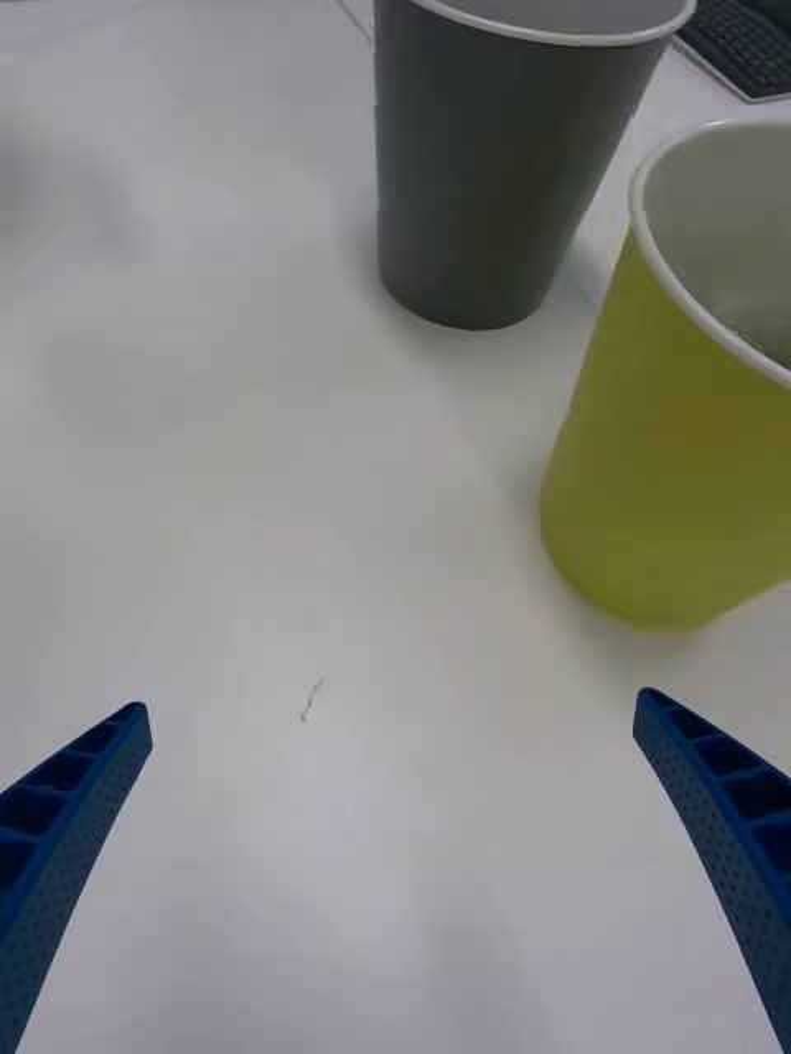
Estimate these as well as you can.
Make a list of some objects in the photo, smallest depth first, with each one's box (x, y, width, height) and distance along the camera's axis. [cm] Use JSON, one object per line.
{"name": "yellow paper cup", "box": [541, 122, 250, 509], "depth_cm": 31.1}
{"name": "dark gray paper cup", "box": [376, 0, 319, 329], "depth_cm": 39.2}

